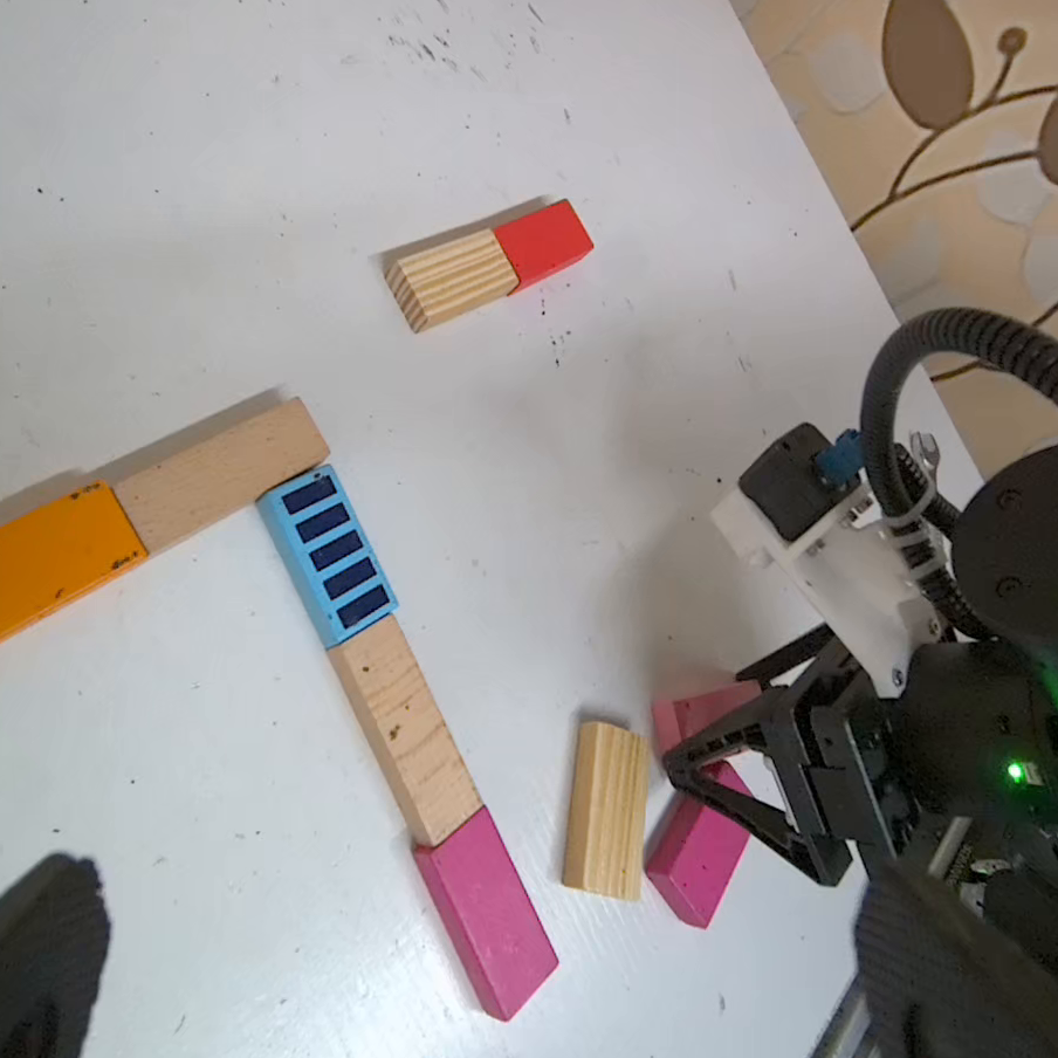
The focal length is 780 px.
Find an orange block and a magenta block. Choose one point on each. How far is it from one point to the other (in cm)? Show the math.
Orange block: pixel (40, 561), depth ~ 23.6 cm
Magenta block: pixel (485, 907), depth ~ 27.7 cm
Difference across the image ~ 18.0 cm
Depth difference = 27.7 - 23.6 = 4.1 cm
Total distance = sqrt(difference across the image**2 + depth difference**2) = sqrt(18.0**2 + 4.1**2) = 18.5 cm
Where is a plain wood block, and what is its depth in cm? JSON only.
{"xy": [376, 664], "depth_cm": 28.2}
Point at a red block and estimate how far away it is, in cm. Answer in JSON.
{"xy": [547, 239], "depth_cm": 39.8}
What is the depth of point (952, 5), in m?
0.56
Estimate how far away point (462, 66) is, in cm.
42.4
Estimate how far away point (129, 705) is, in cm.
24.9
